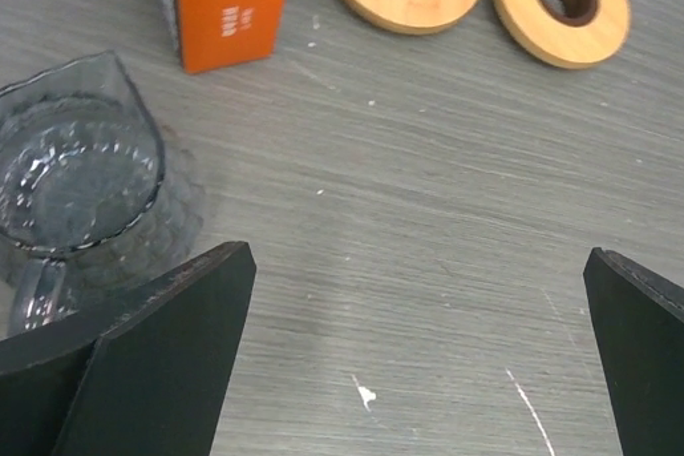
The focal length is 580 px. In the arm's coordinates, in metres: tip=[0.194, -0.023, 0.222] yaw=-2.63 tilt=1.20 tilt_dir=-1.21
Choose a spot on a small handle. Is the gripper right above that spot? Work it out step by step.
Small handle: pixel (43, 273)
Going straight down, the gripper lands at: (292, 319)
Offset right in the picture ≈ -0.114 m
Offset up in the picture ≈ 0.010 m
Picture right, in the arm's axes = (cos(yaw), sin(yaw)) = (cos(-2.63), sin(-2.63)) = (-0.872, -0.490)
Picture up, in the arm's axes = (-sin(yaw), cos(yaw)) = (0.490, -0.872)
Move = offset right × picture right + offset up × picture up = -0.114 × (-0.872, -0.490) + 0.010 × (0.490, -0.872) = (0.104, 0.047) m
New position = tip + move = (0.194, -0.023) + (0.104, 0.047) = (0.298, 0.024) m
Length of the move = √(0.104² + 0.047²) = 0.114 m
Lined up (within 0.02 m)? 0.114 ≥ 0.02, so no
